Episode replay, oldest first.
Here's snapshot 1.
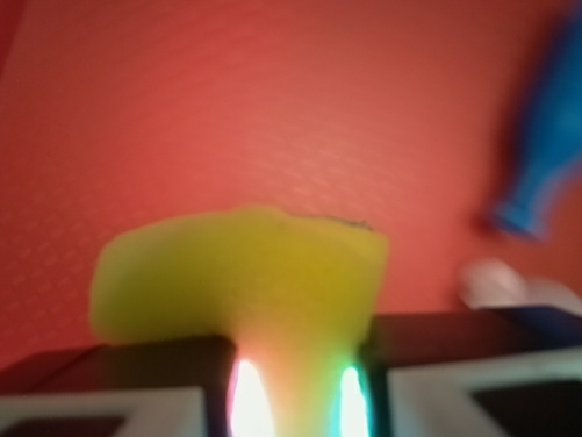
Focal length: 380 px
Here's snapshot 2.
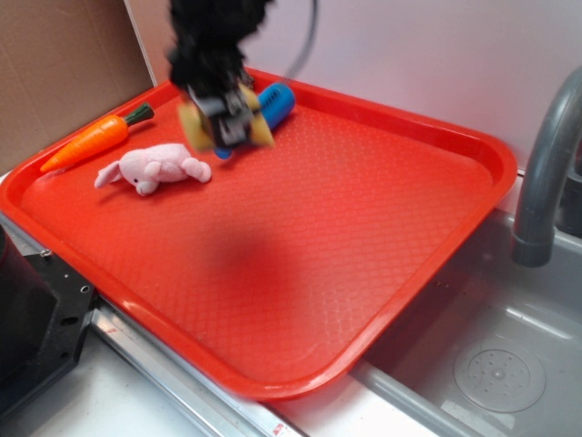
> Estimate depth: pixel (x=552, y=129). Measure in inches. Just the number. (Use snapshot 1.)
6.2
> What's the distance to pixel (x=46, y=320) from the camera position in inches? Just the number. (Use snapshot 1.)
6.3
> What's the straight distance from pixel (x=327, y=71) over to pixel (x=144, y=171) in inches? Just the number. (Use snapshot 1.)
3.5
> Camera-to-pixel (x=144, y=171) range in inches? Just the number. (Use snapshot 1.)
6.4
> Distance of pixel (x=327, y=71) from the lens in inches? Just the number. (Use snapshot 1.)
6.6
